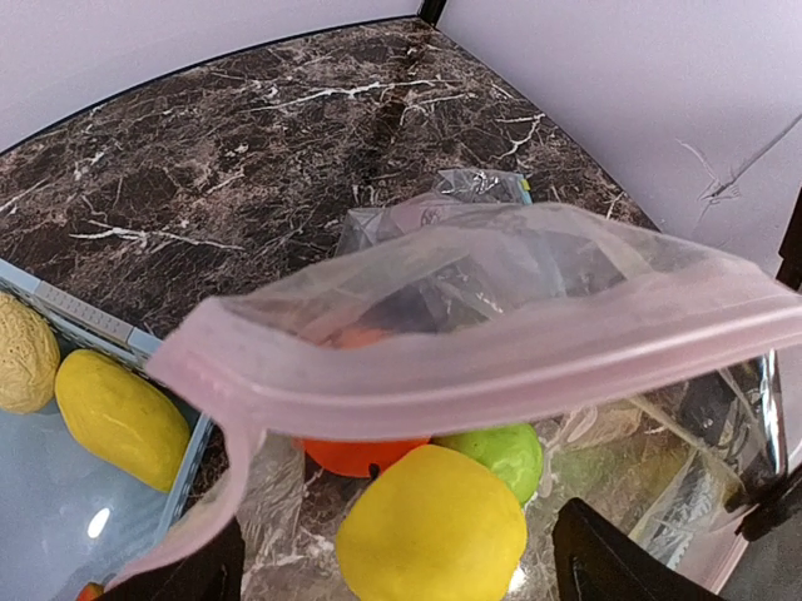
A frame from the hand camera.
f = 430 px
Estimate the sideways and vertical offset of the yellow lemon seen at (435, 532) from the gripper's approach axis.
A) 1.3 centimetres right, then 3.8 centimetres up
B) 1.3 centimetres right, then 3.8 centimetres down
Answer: B
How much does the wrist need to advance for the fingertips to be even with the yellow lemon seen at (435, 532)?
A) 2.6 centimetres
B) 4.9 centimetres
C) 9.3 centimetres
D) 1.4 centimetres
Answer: A
